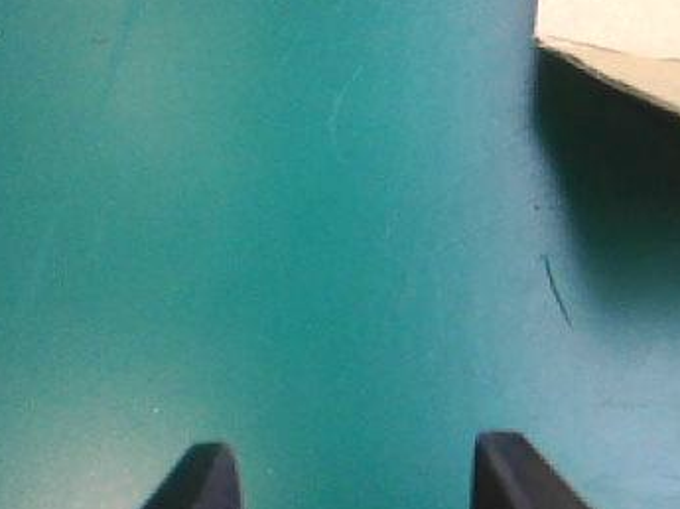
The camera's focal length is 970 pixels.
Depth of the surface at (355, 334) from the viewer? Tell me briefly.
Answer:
Roughly 252 mm.
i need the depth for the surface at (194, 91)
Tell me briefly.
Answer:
Estimated at 281 mm.
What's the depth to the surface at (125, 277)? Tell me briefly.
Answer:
Roughly 268 mm from the viewpoint.
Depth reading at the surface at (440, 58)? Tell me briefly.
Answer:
Around 270 mm.
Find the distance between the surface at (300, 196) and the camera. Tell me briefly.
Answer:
I'd say 266 mm.
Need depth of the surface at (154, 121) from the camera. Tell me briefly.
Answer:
Estimated at 280 mm.
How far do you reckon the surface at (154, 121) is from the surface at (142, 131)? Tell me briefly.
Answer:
Looks like 4 mm.
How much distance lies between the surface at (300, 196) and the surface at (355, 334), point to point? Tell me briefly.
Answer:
About 42 mm, straight-line.
